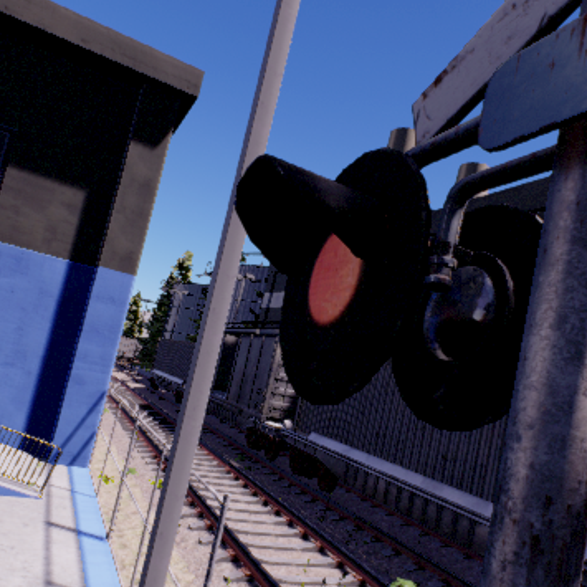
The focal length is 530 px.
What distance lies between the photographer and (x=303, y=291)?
5.70 feet

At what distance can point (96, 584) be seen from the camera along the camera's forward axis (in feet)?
22.9

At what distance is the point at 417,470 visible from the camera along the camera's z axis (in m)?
11.5

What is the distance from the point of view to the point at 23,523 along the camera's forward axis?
28.3ft

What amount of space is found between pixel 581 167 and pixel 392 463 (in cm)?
1211

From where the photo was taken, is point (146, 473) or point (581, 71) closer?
point (581, 71)

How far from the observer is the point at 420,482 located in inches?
438

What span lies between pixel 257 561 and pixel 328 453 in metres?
6.65

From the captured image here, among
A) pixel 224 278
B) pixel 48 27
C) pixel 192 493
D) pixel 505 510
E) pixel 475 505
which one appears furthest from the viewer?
pixel 48 27

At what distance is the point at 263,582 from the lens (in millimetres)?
7674

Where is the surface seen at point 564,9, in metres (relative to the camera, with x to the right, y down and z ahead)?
(0.77, -0.80, 1.55)

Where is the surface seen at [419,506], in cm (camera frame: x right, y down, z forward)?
(271, 462, 1103)

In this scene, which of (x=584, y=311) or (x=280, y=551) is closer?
(x=584, y=311)

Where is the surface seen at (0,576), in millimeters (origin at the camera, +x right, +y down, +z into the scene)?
(-3777, 3676, 6660)

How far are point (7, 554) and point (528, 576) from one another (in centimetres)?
842

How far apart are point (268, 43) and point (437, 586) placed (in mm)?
9425

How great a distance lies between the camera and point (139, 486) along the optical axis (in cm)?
1258

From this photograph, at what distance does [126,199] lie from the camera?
14.0m

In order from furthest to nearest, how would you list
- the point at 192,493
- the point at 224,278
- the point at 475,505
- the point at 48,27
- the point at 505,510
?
the point at 48,27, the point at 192,493, the point at 475,505, the point at 224,278, the point at 505,510

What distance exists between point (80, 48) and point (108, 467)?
417 inches

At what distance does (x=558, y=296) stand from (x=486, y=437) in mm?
9962

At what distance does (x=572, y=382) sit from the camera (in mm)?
1003

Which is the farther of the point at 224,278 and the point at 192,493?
the point at 192,493
